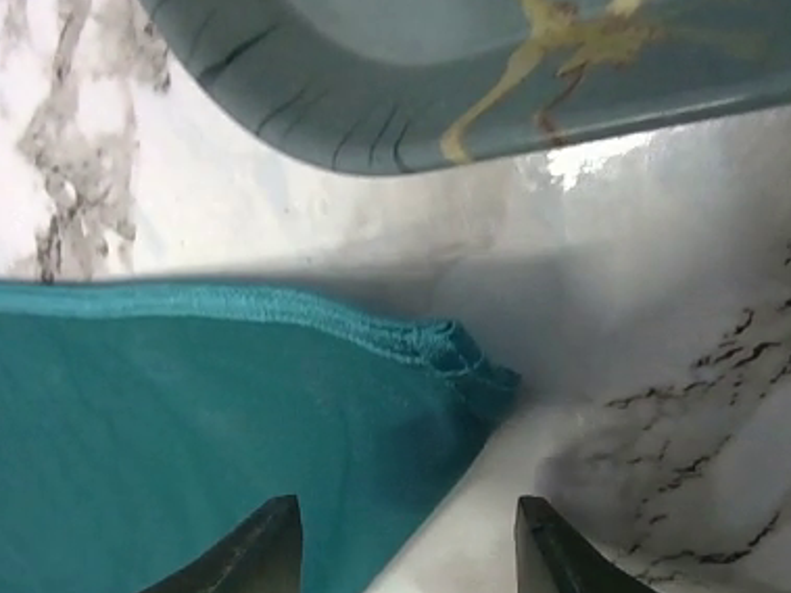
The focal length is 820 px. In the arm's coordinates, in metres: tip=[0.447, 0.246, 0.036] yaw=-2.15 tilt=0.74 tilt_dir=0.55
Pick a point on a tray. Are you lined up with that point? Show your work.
Tray: pixel (385, 40)
Where the gripper would land if lowered straight down: (460, 477)
Error right in the picture ≈ -0.010 m
Error up in the picture ≈ 0.079 m
Picture right, in the arm's axes = (cos(yaw), sin(yaw)) = (cos(-2.15), sin(-2.15)) = (-0.547, -0.837)
Picture up, in the arm's axes = (-sin(yaw), cos(yaw)) = (0.837, -0.547)
Move = error right * picture right + error up * picture up = -0.010 * (-0.547, -0.837) + 0.079 * (0.837, -0.547) = (0.072, -0.035) m
Target = tip + move = (0.447, 0.246) + (0.072, -0.035) = (0.519, 0.211) m
Length of the move = sqrt(0.072^2 + (-0.035)^2) = 0.080 m
Lined up (within 0.02 m)? 0.080 >= 0.02, so no
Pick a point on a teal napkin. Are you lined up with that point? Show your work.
Teal napkin: pixel (84, 433)
Where the gripper would land if lowered straight down: (460, 477)
Error right in the picture ≈ -0.154 m
Error up in the picture ≈ -0.054 m, after correcting for the viewing angle (in raw pixels, the point is above the landing spot)
Picture right, in the arm's axes = (cos(yaw), sin(yaw)) = (cos(-2.15), sin(-2.15)) = (-0.547, -0.837)
Picture up, in the arm's axes = (-sin(yaw), cos(yaw)) = (0.837, -0.547)
Move = error right * picture right + error up * picture up = -0.154 * (-0.547, -0.837) + (-0.054) * (0.837, -0.547) = (0.039, 0.158) m
Target = tip + move = (0.447, 0.246) + (0.039, 0.158) = (0.486, 0.404) m
Length of the move = sqrt(0.039^2 + 0.158^2) = 0.163 m
Lined up (within 0.02 m)? 0.163 >= 0.02, so no
